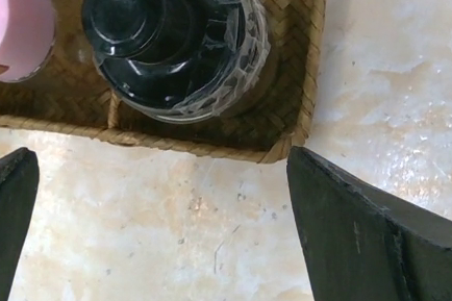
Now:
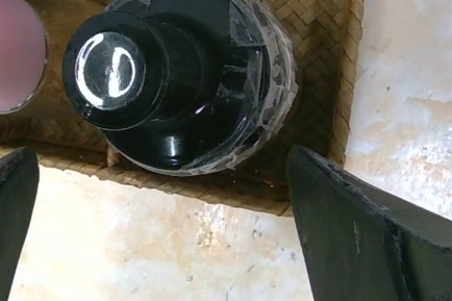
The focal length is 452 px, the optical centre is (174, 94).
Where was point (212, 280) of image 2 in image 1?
[202, 241]
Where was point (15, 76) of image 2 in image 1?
[29, 44]
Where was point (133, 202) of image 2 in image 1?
[129, 174]
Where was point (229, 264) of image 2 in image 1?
[217, 225]
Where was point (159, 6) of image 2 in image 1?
out of view
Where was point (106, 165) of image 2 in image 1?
[107, 127]
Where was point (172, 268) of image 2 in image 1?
[165, 232]
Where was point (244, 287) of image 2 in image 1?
[230, 247]
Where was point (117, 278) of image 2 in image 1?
[114, 244]
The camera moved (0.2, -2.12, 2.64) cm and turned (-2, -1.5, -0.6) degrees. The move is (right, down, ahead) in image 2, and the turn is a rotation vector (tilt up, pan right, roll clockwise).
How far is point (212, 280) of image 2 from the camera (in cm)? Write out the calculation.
Match in image 1: (202, 241)
Lens distortion: small
Without the rotation = (202, 241) rotated by (2, 1.5, 0.6) degrees = (212, 224)
Disparity in y = 224 - 280 = -56 px
Pixels from centre = 224 - 94 = 130 px
Depth = (focal length × move down - pixels from centre × move ahead) / disparity = (452 × (-2.12) - 130 × 2.64) / (-56) = (-958.24 - 343.2) / (-56) = -1301.44 / (-56) = 23.2 cm
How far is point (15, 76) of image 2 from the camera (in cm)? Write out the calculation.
Match in image 1: (29, 44)
Lens distortion: small
Without the rotation = (29, 44) rotated by (2, 1.5, 0.6) degrees = (42, 27)
Disparity in y = 27 - 76 = -49 px
Pixels from centre = 27 - 94 = -67 px
Depth = (focal length × move down - pixels from centre × move ahead) / disparity = (452 × (-2.12) - (-67) × 2.64) / (-49) = (-958.24 - (-176.88)) / (-49) = -781.36 / (-49) = 15.9 cm
